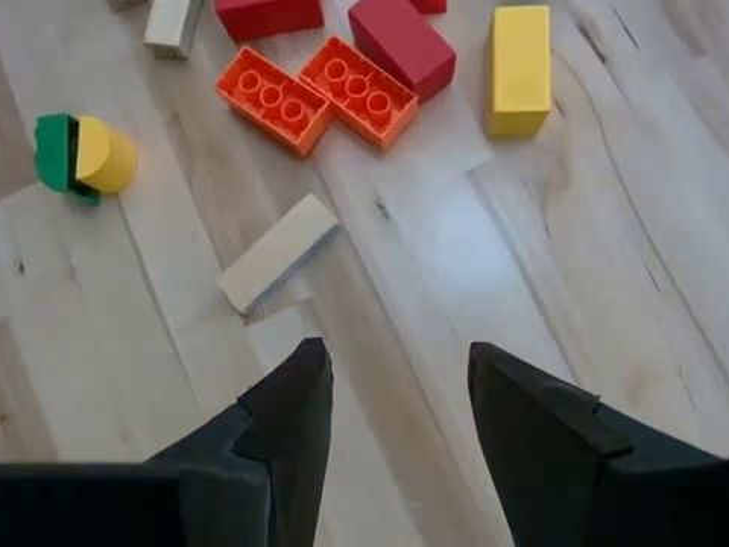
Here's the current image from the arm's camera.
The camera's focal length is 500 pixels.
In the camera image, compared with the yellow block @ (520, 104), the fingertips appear lower.
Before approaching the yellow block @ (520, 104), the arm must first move 7.4 cm right and 5.0 cm up.
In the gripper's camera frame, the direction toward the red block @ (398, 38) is up.
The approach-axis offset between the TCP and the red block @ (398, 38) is 20.6 cm.
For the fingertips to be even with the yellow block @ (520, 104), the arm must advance 18.0 cm.
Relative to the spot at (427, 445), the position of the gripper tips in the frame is higher.
